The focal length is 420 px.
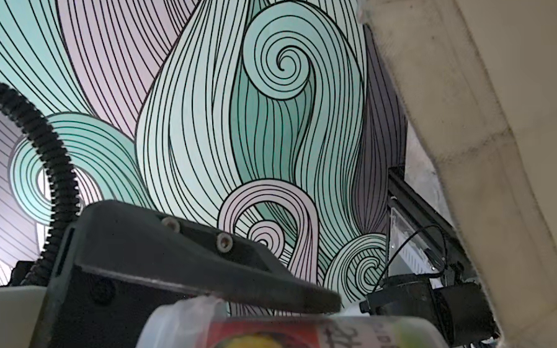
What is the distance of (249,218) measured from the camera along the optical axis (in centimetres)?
75.4

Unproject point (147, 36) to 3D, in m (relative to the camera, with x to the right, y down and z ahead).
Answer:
(-0.183, -0.183, 0.617)

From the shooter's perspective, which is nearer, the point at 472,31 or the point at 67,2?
the point at 472,31

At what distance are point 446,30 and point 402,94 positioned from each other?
1.26 inches

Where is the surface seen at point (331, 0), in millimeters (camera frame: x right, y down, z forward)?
(87, -253, 647)

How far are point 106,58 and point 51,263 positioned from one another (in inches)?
20.84

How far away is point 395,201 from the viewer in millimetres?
758

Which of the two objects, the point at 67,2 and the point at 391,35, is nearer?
the point at 391,35

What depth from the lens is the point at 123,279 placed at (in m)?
0.126

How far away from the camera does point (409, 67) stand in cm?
14.8

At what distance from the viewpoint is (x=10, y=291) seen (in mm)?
136

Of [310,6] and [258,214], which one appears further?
[258,214]

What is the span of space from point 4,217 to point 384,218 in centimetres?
64.2

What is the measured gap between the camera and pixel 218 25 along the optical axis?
2.063ft

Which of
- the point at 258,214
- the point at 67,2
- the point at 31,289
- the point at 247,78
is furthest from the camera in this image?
the point at 258,214

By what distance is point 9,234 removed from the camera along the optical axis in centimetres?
68.1

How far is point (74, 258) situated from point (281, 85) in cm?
57.4

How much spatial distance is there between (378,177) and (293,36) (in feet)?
0.965

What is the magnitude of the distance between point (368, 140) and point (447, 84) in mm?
609

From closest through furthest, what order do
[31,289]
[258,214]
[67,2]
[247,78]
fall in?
[31,289]
[67,2]
[247,78]
[258,214]

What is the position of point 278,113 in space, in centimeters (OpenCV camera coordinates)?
(0.5, -9.4, 69.5)

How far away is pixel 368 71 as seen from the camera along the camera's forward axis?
2.297 ft

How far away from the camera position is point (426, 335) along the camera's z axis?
0.080 meters
